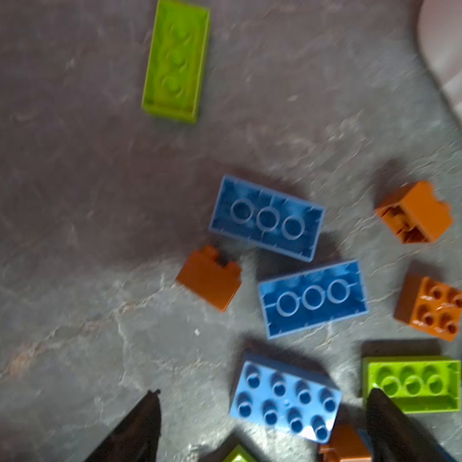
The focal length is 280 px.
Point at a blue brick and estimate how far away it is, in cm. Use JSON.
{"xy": [257, 214], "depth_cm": 17.1}
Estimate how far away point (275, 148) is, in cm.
19.0
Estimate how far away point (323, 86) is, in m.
0.194
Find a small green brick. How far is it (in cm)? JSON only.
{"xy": [420, 382], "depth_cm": 18.6}
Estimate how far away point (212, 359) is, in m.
0.185
